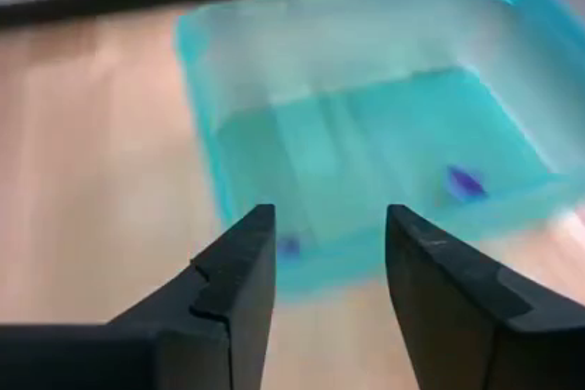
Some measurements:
### Gripper needs to go left or right to reach the small purple trinket @ <463, 185>?
Right.

### Under 9cm from my fingertips to the teal bin @ <381, 86>? Answer yes or no.
No.

### how far ahead along the gripper direction is the small purple trinket @ <463, 185>
Roughly 12.0cm.

